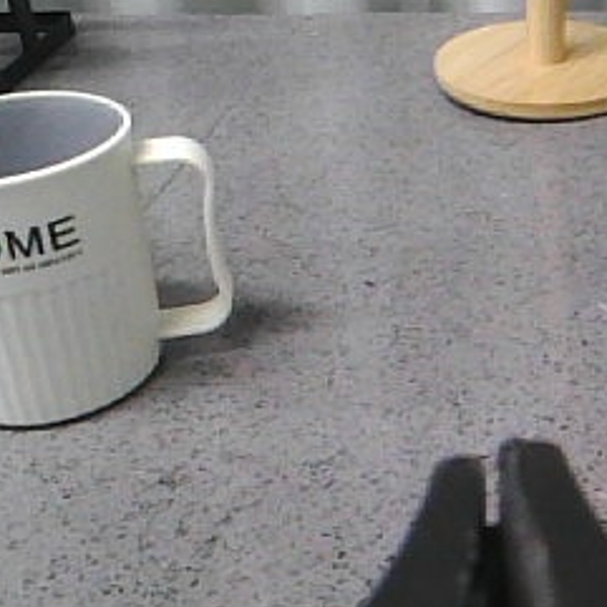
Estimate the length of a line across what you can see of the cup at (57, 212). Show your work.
Real size ≈ 11.8 cm
Edges: (17, 94), (120, 399)
Size in pixels = √((120 - 17)² + (399 - 94)²) = 322 px
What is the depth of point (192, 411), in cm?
43.8
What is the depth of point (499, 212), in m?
0.563
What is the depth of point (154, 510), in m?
0.392
